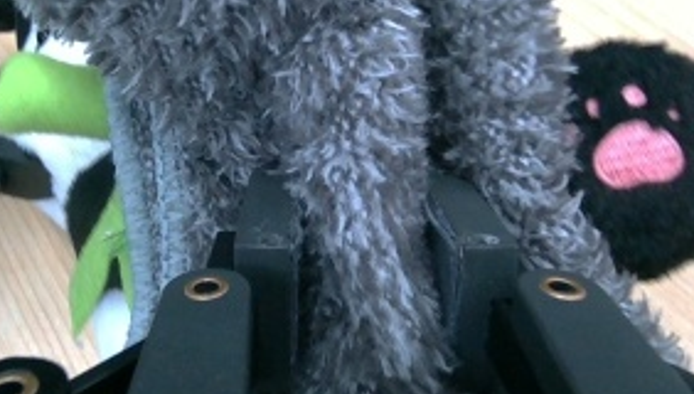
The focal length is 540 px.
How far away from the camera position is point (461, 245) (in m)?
0.076

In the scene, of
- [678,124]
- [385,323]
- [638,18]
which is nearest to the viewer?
[385,323]

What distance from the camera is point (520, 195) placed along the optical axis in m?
0.089

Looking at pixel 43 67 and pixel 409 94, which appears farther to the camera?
pixel 43 67

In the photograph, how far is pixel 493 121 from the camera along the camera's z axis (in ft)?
0.298

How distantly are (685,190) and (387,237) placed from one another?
6.0 centimetres

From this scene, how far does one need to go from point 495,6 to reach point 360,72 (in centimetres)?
2.6

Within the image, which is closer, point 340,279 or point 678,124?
point 340,279

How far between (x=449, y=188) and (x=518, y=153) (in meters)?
0.013

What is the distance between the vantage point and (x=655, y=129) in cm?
10.3

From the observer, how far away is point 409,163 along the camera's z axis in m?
0.085

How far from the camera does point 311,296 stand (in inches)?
3.23

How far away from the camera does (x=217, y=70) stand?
0.286 ft

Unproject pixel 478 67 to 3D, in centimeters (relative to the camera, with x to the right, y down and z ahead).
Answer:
(2.2, -2.2, 9.1)

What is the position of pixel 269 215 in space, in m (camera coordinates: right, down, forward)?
(-0.012, 0.003, 0.081)

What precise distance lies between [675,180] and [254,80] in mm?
79

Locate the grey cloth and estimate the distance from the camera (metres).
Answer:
[331, 35], 0.085 metres

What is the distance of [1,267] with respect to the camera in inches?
9.21
